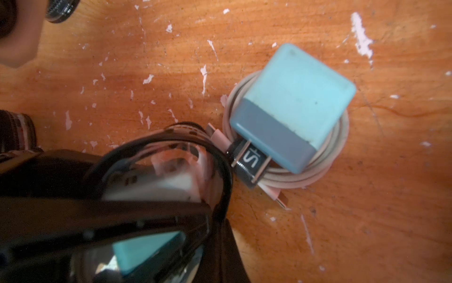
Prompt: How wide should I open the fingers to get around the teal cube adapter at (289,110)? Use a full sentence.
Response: The teal cube adapter at (289,110) is roughly 3.9 centimetres across.

